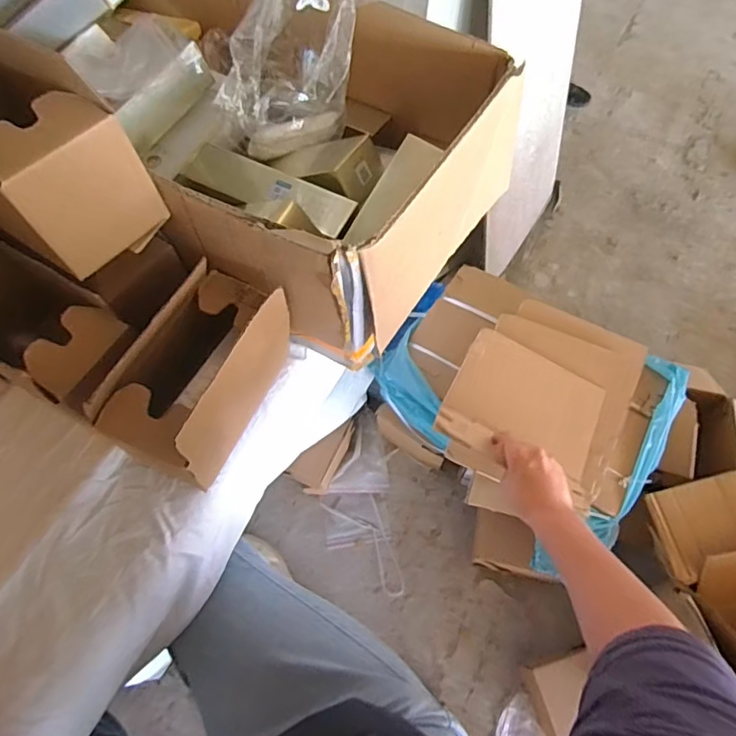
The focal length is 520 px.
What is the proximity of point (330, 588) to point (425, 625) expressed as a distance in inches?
7.94

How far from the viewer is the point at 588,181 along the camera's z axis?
1601 mm

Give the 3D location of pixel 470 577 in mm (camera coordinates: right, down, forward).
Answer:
(214, 433, 1100)

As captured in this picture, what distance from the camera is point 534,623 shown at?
105.8 centimetres

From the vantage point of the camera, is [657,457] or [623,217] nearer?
[657,457]

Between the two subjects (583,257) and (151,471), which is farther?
(583,257)

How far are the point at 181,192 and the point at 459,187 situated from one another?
280mm

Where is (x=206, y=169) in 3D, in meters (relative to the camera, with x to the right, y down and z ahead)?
(-0.177, -0.218, 0.557)

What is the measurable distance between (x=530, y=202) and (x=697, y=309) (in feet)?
1.771

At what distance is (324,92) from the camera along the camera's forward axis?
0.462 metres

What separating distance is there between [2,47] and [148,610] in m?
0.500

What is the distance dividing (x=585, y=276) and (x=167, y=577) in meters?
1.316

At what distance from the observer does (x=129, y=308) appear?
0.516 metres

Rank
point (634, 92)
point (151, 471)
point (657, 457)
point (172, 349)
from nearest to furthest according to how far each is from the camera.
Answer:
point (172, 349) → point (151, 471) → point (657, 457) → point (634, 92)

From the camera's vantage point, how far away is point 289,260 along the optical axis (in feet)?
1.446

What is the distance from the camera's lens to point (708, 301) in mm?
1401

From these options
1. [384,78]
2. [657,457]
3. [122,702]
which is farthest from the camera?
[122,702]

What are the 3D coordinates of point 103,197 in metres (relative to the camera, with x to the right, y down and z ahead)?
(-0.210, -0.136, 0.409)

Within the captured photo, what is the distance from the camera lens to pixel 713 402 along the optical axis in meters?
1.063

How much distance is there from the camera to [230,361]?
0.439m

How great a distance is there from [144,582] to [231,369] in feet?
0.759

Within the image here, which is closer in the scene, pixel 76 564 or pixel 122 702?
pixel 76 564

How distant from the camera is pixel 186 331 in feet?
1.653
